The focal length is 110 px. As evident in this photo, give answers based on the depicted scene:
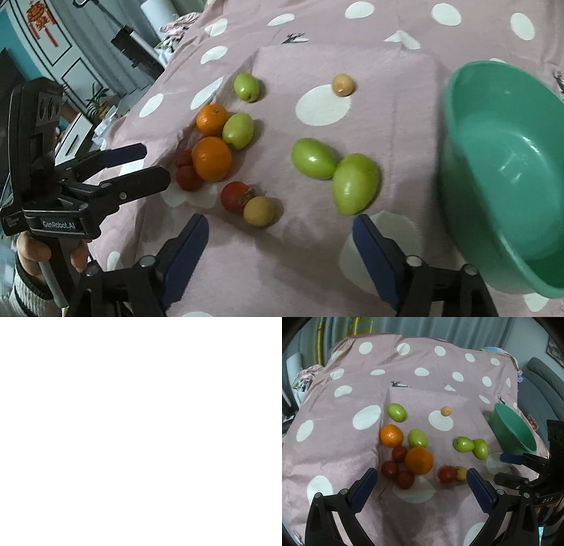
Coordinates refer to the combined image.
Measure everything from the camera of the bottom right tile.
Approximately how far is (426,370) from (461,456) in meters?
0.44

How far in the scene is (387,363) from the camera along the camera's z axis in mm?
422

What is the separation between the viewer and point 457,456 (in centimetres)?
22.2

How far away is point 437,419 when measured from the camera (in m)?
0.28

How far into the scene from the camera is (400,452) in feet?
0.58

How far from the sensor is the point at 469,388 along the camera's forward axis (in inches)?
18.65

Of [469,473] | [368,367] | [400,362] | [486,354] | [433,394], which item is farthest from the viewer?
[486,354]

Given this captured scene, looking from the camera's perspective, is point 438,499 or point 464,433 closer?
point 438,499

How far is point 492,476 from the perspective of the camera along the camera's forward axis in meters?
0.19

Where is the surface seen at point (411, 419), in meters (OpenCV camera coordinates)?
(-0.025, -0.042, 0.261)

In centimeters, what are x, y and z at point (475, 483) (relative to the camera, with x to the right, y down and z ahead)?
(5.0, 4.3, 8.6)

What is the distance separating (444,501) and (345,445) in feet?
0.65

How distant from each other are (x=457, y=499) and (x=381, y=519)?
0.11m

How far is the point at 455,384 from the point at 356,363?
1.616ft

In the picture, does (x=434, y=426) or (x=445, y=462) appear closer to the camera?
(x=445, y=462)

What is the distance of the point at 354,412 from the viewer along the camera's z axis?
220 mm

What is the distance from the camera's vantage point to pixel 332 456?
149 millimetres
